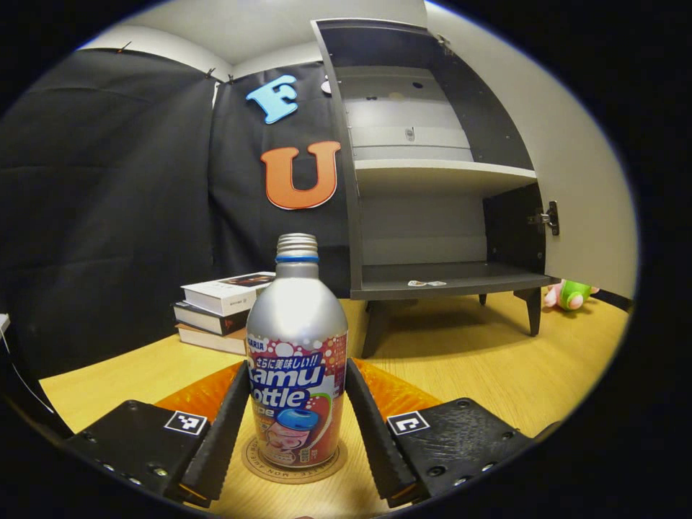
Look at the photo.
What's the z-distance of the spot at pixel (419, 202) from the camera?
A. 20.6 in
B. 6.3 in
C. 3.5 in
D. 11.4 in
A
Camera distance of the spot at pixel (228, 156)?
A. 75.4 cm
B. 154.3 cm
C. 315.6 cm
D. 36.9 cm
A
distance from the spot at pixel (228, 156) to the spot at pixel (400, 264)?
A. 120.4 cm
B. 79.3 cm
B
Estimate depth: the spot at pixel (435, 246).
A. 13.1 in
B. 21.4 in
B
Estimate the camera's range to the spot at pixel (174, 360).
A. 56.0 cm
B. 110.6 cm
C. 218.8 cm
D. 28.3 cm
D
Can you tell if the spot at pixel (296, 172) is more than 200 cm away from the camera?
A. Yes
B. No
B
